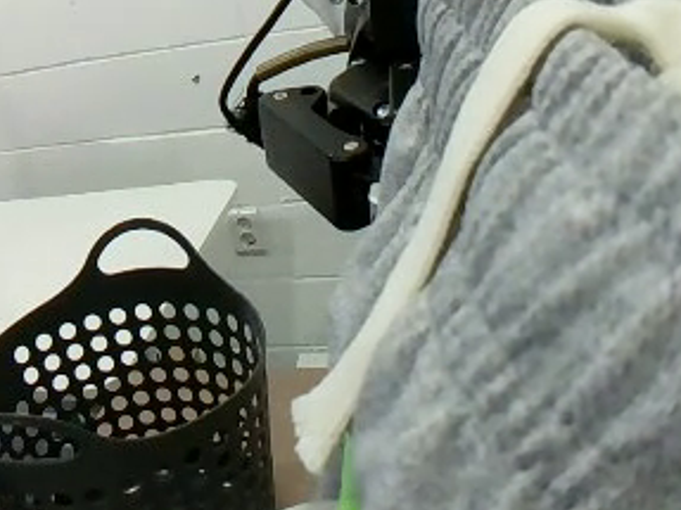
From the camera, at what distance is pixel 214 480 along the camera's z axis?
55.9 centimetres

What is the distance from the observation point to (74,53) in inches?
69.31

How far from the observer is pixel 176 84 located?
1757mm

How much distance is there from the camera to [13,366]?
0.648 m

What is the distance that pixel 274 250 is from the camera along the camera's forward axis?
1.905 metres

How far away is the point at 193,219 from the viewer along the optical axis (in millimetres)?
1285

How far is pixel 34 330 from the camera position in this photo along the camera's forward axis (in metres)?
0.667

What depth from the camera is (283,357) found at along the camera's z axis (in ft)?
6.595

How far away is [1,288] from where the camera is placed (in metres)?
1.168
